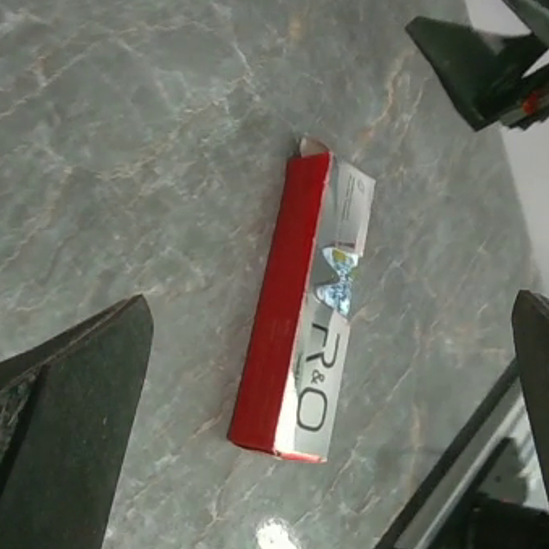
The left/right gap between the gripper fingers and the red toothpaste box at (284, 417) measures 2.8 cm left.
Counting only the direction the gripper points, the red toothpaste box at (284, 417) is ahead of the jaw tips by 6.6 cm.
